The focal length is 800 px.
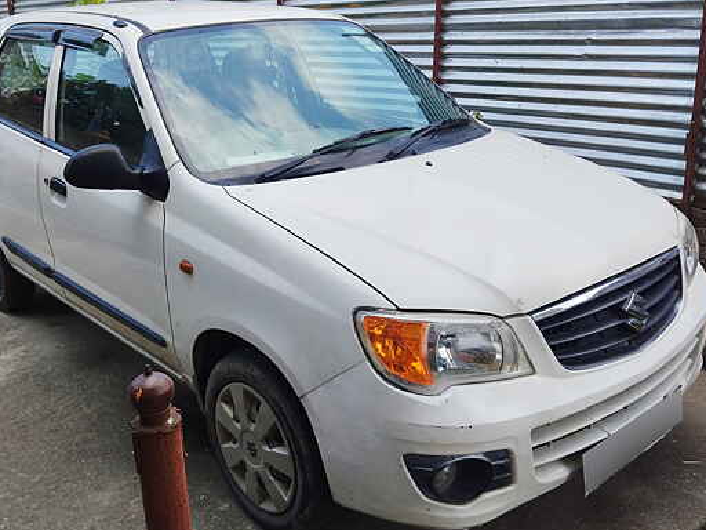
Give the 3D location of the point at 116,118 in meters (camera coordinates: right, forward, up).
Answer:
(-0.98, 3.28, 0.61)

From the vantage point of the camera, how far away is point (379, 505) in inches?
92.7

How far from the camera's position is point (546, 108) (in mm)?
5365

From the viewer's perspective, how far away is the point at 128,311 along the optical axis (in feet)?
10.8

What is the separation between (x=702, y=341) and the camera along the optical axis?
2.95 metres

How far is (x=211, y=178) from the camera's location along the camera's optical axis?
281 centimetres

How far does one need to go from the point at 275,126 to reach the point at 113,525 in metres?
1.62

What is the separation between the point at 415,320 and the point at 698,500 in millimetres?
1499

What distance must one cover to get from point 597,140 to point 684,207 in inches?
27.8

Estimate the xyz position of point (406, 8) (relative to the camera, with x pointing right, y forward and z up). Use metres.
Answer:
(0.41, 6.23, 1.99)

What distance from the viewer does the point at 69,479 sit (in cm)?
321

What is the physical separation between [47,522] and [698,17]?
164 inches

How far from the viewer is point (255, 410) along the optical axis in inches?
106

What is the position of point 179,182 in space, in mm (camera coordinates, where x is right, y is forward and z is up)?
(-619, 2834, 293)

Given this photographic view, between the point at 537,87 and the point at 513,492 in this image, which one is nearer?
the point at 513,492

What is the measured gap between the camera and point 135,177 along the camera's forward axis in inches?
113

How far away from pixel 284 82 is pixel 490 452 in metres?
1.79

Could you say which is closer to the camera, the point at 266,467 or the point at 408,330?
the point at 408,330

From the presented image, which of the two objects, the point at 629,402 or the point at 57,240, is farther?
the point at 57,240

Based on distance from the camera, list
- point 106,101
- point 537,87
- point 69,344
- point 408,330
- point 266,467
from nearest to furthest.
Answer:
point 408,330
point 266,467
point 106,101
point 69,344
point 537,87

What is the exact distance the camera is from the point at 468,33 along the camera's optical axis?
579 cm

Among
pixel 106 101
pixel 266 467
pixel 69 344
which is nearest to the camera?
pixel 266 467

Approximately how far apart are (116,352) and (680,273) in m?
2.94
